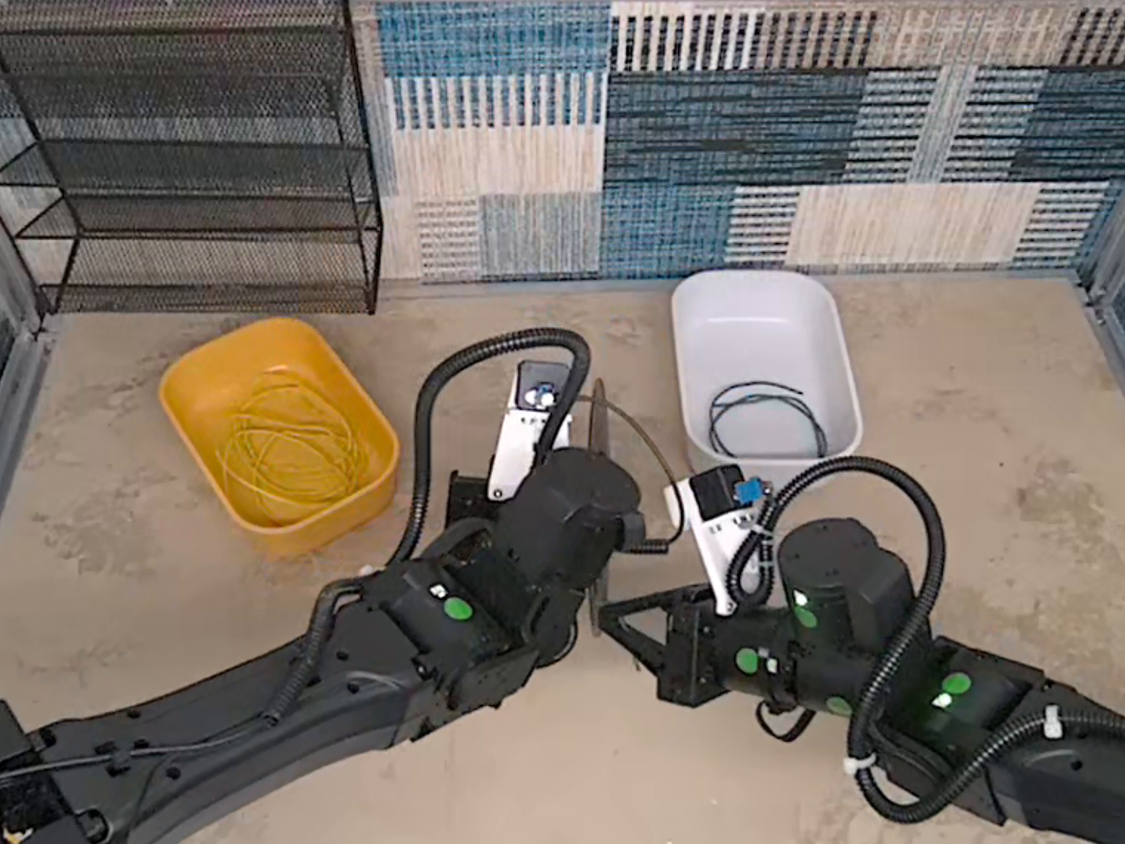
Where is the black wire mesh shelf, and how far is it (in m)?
(147, 144), 1.126 m
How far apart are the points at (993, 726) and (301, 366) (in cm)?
75.0
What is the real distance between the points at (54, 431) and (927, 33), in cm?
93.1
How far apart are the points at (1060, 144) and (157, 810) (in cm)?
108.5
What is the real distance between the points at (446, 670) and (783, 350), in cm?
71.5
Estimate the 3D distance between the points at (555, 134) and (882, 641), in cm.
67.3
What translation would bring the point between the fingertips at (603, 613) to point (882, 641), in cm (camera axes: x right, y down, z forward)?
14.0, -1.9, -17.6
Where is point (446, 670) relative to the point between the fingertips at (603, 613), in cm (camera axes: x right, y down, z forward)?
-9.4, -1.7, -23.2
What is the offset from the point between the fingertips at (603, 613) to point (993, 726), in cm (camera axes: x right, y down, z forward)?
18.8, 1.9, -20.6
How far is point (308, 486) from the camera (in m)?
1.057
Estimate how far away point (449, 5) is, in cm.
102.4
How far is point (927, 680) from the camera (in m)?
0.631
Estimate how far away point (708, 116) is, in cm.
112.9
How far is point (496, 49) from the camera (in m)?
1.063
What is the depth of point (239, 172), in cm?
115.4
